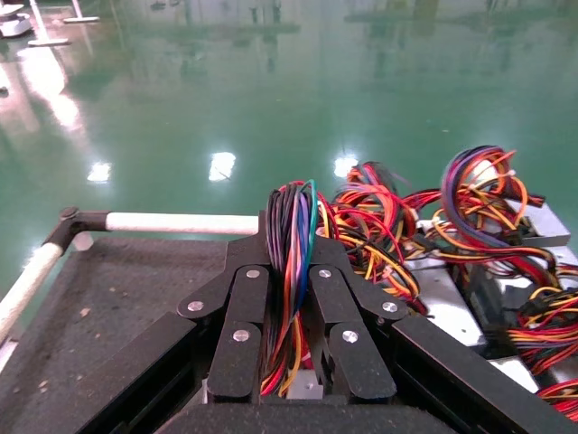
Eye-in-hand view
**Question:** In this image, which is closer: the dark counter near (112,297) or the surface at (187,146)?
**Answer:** the dark counter near (112,297)

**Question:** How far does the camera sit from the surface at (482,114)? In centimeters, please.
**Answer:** 228.9 cm

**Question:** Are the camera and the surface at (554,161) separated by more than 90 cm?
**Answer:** yes

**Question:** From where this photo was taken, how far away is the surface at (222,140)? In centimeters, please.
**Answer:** 224.0 cm

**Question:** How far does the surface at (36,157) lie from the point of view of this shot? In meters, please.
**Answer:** 2.189 m

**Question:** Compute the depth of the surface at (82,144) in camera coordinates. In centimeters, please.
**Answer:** 228.0 cm

